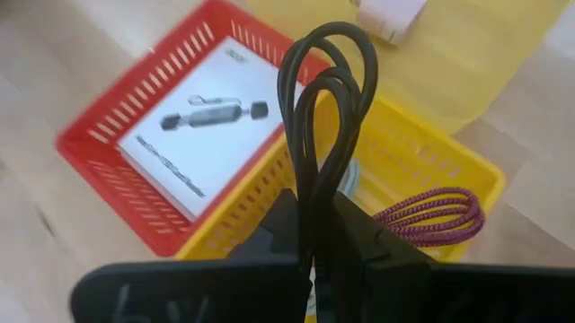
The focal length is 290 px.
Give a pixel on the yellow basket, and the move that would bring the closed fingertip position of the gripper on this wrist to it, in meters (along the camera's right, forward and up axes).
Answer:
(422, 170), offset (0.084, 0.094, 0.012)

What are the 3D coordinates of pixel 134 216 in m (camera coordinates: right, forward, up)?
(-0.089, 0.170, -0.032)

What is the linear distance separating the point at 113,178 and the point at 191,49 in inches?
4.41

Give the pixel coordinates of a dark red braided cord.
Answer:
(433,215)

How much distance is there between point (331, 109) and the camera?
0.668 ft

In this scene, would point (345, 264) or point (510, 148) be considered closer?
point (345, 264)

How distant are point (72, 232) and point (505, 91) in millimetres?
367

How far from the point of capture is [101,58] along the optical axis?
281 mm

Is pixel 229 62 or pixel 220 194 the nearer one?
pixel 220 194

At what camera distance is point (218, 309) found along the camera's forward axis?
3.7 cm

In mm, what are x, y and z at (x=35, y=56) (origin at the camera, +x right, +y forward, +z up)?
(-250, 288, 104)

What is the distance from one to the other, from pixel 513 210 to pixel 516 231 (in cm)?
1.5

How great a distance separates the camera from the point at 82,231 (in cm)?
22.6

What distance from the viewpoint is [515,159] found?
0.221 meters

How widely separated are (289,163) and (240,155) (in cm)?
3.4

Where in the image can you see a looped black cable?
(323,90)

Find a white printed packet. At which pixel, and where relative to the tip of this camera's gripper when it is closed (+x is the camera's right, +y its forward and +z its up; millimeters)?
(198, 126), offset (-75, 101, 44)

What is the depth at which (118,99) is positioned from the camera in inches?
8.05

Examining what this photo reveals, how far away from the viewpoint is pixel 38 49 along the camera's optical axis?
29.1 centimetres

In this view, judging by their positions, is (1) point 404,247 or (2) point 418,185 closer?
(1) point 404,247

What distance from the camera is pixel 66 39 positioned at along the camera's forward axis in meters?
0.293
